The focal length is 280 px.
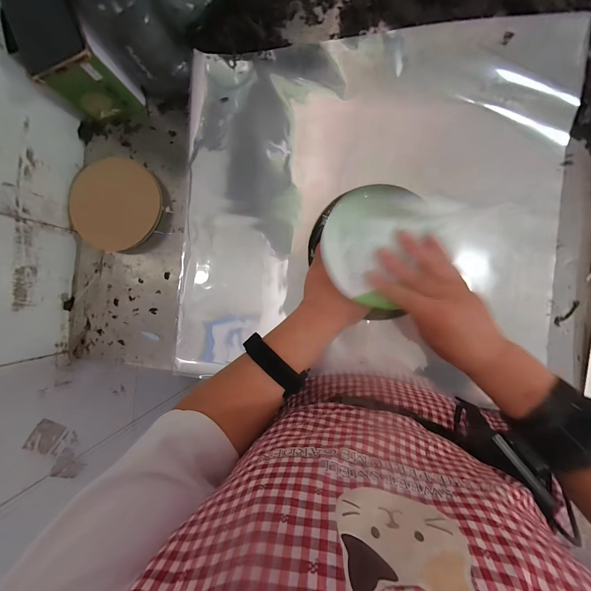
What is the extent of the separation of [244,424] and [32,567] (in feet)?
0.49

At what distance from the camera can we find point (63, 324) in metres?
0.46

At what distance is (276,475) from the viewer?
0.18 m

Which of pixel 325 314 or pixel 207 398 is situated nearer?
pixel 207 398

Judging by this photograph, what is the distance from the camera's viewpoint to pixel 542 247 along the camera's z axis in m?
0.37

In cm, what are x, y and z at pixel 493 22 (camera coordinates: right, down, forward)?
(24.9, -34.3, 34.6)

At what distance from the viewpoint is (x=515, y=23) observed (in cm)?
34.1

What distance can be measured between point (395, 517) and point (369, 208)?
0.24 meters

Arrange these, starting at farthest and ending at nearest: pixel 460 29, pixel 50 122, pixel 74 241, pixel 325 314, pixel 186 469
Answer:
1. pixel 74 241
2. pixel 50 122
3. pixel 460 29
4. pixel 325 314
5. pixel 186 469

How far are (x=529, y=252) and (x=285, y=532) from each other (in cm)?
43.9

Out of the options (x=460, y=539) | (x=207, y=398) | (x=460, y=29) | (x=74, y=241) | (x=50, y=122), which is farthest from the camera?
(x=74, y=241)

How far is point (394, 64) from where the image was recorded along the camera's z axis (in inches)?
15.33

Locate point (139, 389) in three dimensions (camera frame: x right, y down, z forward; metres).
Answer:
(-0.369, 0.221, 0.651)

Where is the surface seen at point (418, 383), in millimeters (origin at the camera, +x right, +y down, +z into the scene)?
(176, 126, 395)

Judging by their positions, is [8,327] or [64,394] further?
[64,394]

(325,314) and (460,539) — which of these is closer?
(460,539)

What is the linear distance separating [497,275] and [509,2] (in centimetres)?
34.6

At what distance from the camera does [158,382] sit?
2.314 ft

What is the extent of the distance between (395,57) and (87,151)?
19.61 inches

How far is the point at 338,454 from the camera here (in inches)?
7.64

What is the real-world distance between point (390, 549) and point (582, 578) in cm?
10.1

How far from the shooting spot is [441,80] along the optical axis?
15.03 inches

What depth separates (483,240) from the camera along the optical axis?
1.328ft
